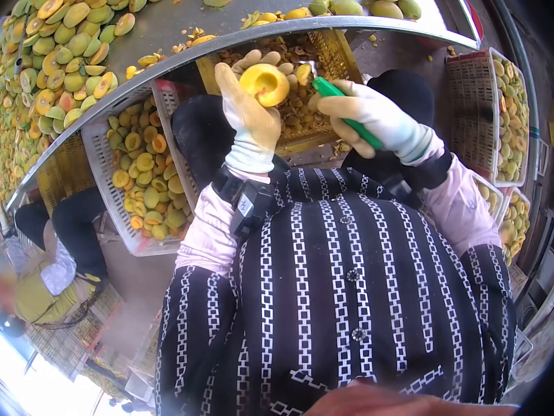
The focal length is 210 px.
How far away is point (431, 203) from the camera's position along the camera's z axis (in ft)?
0.743

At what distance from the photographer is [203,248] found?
0.253 meters

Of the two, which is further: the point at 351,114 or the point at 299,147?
the point at 299,147

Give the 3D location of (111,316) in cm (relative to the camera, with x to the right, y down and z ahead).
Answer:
(-132.3, 89.0, 115.5)

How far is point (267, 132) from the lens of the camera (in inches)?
9.79

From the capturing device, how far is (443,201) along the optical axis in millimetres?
205

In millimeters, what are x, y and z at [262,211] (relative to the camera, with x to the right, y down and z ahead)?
(-16, 4, 230)

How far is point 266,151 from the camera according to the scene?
25.7cm

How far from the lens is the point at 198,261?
25.0cm

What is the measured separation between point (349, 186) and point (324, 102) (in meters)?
0.161

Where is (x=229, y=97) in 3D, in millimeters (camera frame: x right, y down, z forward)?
(-55, -131, 222)

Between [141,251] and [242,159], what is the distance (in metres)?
0.616

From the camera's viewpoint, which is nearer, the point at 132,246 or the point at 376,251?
the point at 376,251

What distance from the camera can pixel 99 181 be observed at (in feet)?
1.769

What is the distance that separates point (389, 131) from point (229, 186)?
0.641ft

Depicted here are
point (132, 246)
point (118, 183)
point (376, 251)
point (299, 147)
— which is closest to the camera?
point (376, 251)

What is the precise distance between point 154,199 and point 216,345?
1.876ft

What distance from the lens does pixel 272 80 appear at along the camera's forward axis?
0.789 ft

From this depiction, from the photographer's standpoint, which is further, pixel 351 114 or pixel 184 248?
pixel 184 248

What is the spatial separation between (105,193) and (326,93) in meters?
0.730

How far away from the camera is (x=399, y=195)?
254 millimetres

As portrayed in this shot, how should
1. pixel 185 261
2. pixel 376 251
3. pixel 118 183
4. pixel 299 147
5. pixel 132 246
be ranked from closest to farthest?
pixel 376 251, pixel 185 261, pixel 299 147, pixel 118 183, pixel 132 246

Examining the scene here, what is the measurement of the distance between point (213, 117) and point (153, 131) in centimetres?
37.6
